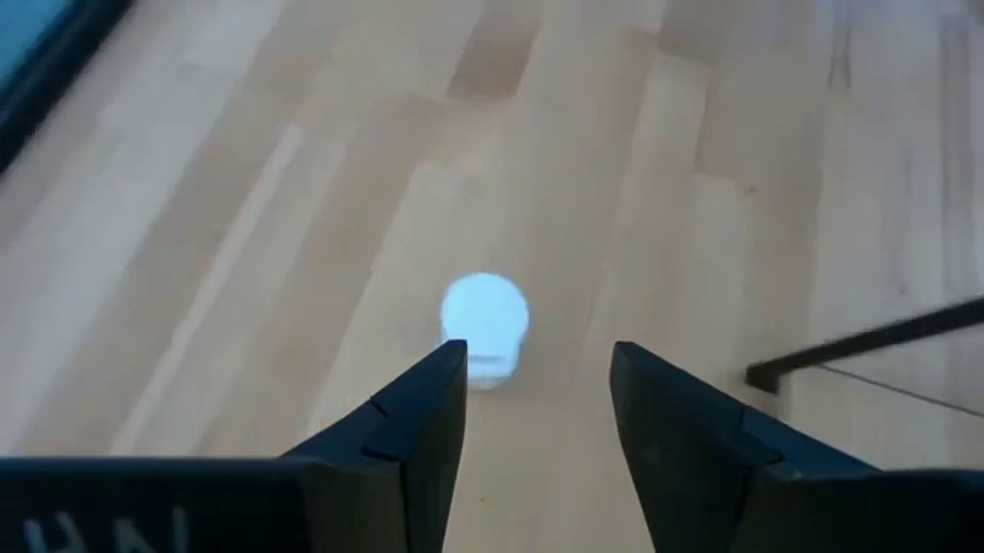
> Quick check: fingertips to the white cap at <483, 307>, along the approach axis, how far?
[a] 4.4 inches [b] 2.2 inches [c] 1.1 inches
a
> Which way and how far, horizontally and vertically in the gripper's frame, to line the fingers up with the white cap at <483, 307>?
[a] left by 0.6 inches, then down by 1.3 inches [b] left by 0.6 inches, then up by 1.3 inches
a
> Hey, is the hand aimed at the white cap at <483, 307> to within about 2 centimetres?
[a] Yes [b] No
b
